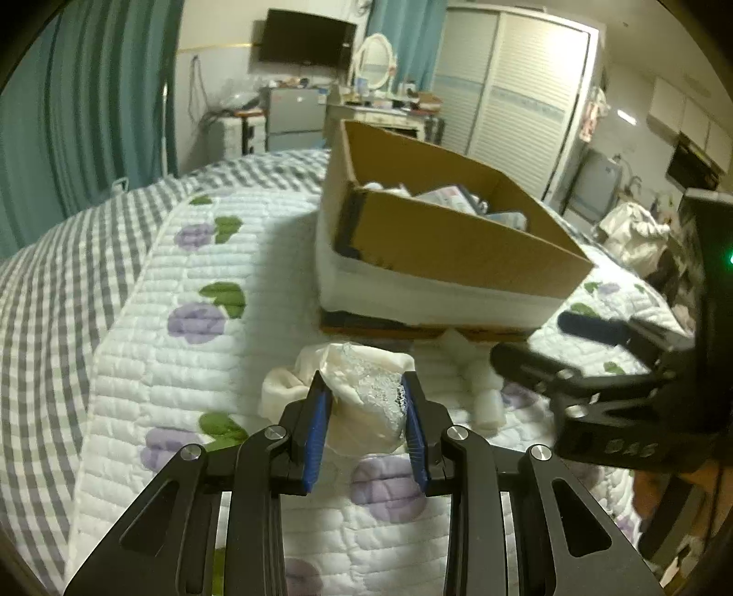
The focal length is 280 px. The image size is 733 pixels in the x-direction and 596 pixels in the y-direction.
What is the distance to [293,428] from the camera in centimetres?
7.9

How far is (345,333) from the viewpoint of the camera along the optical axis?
7.85 inches

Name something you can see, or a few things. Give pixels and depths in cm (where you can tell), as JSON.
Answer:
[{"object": "floral quilt", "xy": [151, 321], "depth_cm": 17.2}, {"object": "bunched white lace-trimmed cloth", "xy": [362, 390]}]

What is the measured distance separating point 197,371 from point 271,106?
65.36 inches

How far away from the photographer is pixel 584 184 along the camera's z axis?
214.9cm

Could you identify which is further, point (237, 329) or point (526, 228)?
point (526, 228)

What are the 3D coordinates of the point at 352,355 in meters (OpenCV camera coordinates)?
(-0.004, 0.020, 0.121)

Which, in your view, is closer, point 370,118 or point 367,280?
point 367,280

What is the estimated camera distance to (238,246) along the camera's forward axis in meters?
0.24

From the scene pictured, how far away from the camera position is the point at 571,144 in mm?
1419

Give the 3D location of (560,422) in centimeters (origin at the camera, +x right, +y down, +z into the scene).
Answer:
(7.2, 4.1, 7.8)

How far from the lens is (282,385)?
0.13m

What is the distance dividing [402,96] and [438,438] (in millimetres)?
2521

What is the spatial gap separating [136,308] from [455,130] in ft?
9.06

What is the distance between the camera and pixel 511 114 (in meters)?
1.66

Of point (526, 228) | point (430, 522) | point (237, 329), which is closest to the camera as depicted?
point (430, 522)

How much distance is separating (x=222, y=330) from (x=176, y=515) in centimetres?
15.7

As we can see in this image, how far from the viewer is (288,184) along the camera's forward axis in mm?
328
